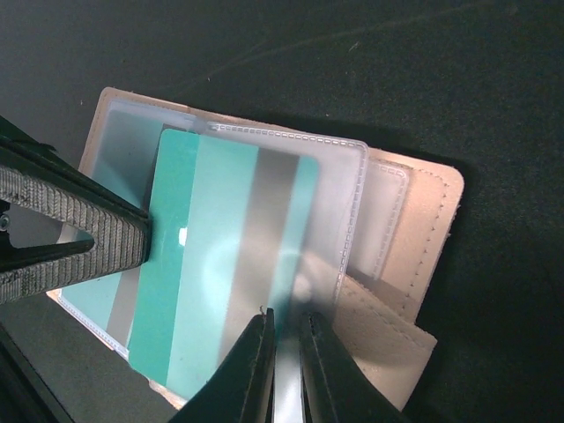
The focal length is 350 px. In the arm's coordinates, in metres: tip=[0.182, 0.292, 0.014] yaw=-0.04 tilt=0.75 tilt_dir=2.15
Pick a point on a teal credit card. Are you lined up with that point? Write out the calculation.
Teal credit card: pixel (230, 207)
Going straight down, the gripper lands at: (289, 332)
Error right in the picture ~ -0.016 m
Error up in the picture ~ 0.036 m
Picture right, in the arm's axes = (cos(yaw), sin(yaw)) = (cos(-0.04), sin(-0.04)) = (0.999, -0.040)
Picture up, in the arm's axes = (-sin(yaw), cos(yaw)) = (0.040, 0.999)
Move = error right * picture right + error up * picture up = -0.016 * (0.999, -0.040) + 0.036 * (0.040, 0.999) = (-0.015, 0.037) m
Target = tip + move = (0.182, 0.292) + (-0.015, 0.037) = (0.167, 0.329) m
Length of the move = sqrt((-0.015)**2 + 0.037**2) = 0.040 m
Lined up (within 0.02 m)? 0.040 >= 0.02, so no
